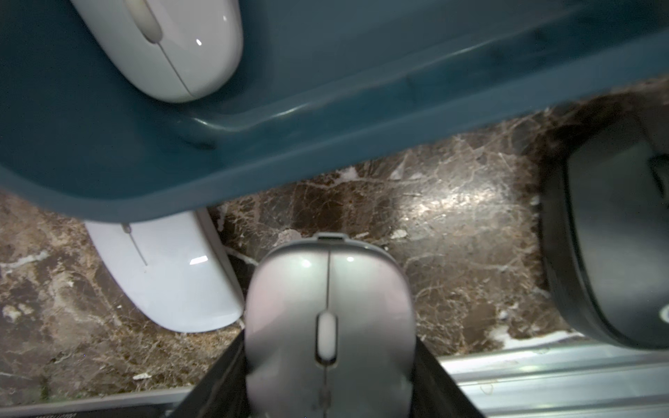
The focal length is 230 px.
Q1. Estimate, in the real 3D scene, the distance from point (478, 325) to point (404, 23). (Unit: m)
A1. 0.143 metres.

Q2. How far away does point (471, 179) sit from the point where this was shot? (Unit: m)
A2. 0.107 metres.

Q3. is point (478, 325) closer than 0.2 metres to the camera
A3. Yes.

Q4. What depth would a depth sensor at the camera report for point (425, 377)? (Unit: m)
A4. 0.072 metres.

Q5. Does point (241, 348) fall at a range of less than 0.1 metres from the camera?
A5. Yes.

